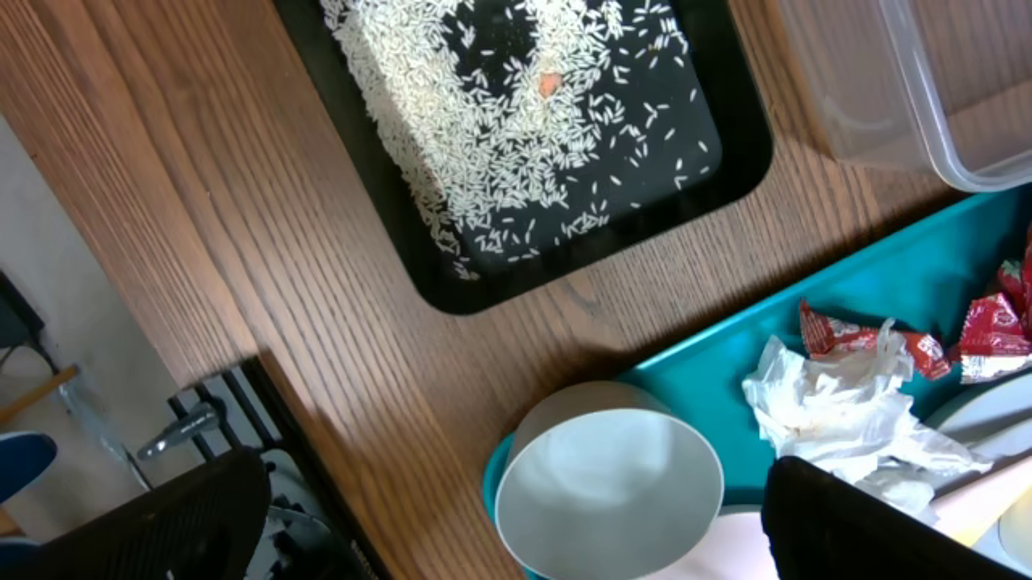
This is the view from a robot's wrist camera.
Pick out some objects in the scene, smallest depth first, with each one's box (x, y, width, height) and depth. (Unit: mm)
crumpled white tissue: [743, 319, 249, 195], 258 mm
black baking tray: [276, 0, 498, 314], 268 mm
clear plastic container: [779, 0, 253, 192], 272 mm
red candy wrapper: [800, 300, 151, 80], 278 mm
teal tray: [484, 188, 548, 331], 287 mm
white plate: [926, 374, 106, 201], 295 mm
white cup: [495, 382, 229, 198], 323 mm

